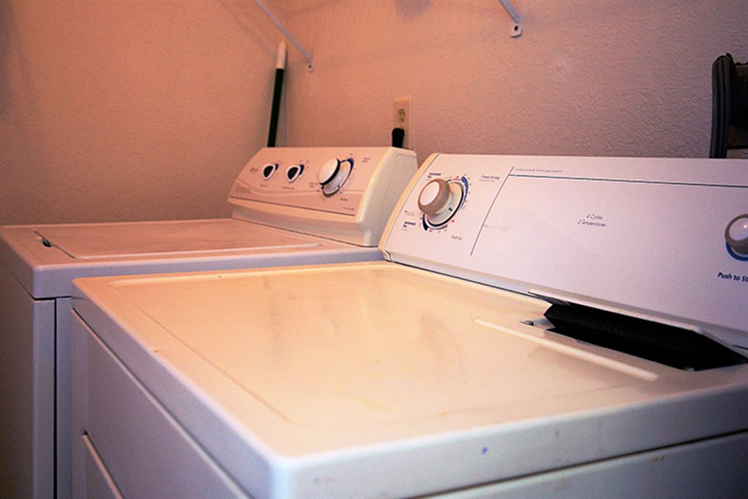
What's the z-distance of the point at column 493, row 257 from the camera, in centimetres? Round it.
about 156 centimetres

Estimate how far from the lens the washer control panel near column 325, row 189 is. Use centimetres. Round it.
about 196 centimetres

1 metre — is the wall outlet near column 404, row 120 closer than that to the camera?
no

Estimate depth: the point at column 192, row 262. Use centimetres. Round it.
about 169 centimetres

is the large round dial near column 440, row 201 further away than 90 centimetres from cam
yes

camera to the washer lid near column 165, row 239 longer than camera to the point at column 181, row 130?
no

